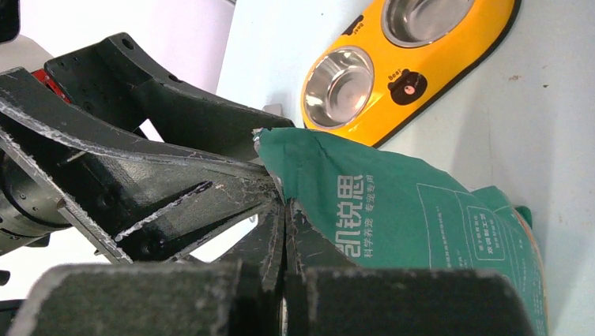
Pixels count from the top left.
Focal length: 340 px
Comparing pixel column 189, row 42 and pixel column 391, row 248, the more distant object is pixel column 189, row 42.
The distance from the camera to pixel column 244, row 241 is 94 mm.
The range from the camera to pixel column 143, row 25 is 788 mm.
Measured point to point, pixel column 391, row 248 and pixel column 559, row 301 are 310 mm apart.
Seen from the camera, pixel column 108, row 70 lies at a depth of 187 mm.
